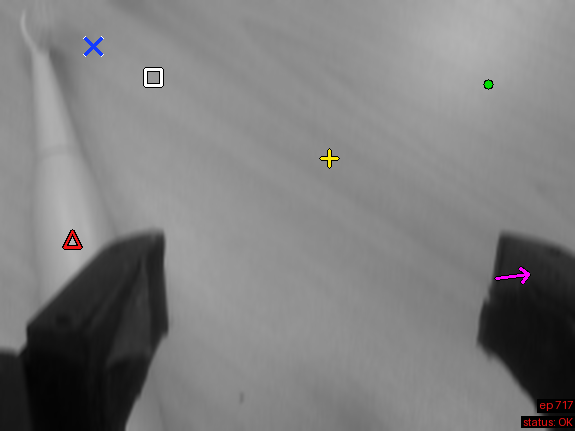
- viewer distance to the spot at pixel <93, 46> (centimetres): 21.3
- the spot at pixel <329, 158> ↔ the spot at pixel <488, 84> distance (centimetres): 8.6
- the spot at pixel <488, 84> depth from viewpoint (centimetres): 22.0
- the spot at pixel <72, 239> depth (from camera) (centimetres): 15.1
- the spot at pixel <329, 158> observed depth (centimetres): 19.3
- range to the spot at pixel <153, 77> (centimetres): 20.7
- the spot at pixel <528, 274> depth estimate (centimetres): 8.5
